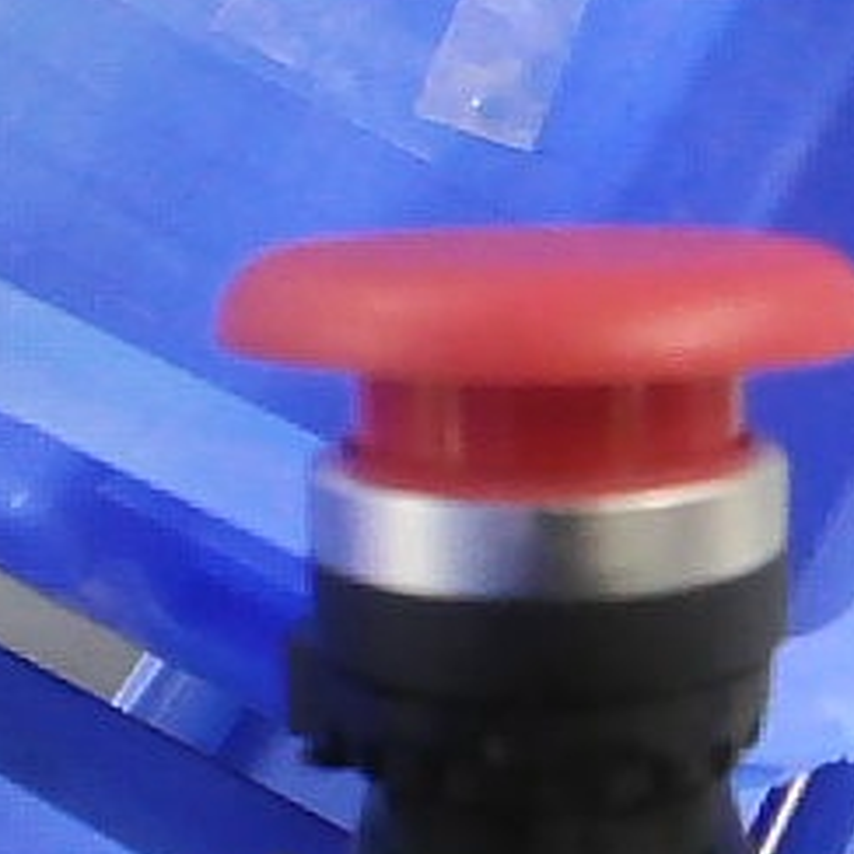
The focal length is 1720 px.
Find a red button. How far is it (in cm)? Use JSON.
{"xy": [530, 362], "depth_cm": 9.1}
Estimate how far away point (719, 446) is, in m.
0.10
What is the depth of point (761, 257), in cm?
9.5
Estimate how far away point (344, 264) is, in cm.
9.5
